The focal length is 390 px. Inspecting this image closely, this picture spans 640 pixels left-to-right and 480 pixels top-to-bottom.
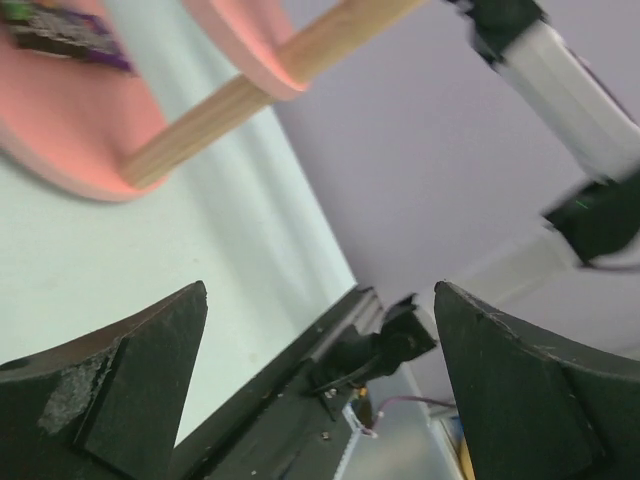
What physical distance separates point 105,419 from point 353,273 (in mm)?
809

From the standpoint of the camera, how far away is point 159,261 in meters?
0.36

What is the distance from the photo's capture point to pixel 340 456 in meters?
0.47

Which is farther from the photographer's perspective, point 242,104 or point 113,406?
point 242,104

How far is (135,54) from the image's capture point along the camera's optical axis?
463 millimetres

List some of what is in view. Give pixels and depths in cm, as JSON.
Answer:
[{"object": "pale wooden post", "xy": [251, 90], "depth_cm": 27.5}, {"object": "purple packet", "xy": [60, 30], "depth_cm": 30.5}]

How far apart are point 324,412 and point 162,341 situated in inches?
16.42

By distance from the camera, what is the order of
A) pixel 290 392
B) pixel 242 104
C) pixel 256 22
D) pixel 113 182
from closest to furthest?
pixel 256 22
pixel 242 104
pixel 113 182
pixel 290 392

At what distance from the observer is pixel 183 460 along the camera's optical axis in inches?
11.56

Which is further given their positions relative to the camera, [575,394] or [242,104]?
[242,104]

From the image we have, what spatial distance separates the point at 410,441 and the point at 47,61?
2.410ft

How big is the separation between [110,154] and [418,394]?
2.491 ft

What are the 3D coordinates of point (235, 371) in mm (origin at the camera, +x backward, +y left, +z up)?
(-385, 87, -127)

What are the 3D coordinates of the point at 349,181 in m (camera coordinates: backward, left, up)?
(-0.851, -0.056, 0.133)

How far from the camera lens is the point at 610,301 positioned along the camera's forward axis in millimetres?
726

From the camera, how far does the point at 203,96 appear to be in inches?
22.32

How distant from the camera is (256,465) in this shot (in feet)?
1.14

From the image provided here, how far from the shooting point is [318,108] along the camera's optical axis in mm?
847
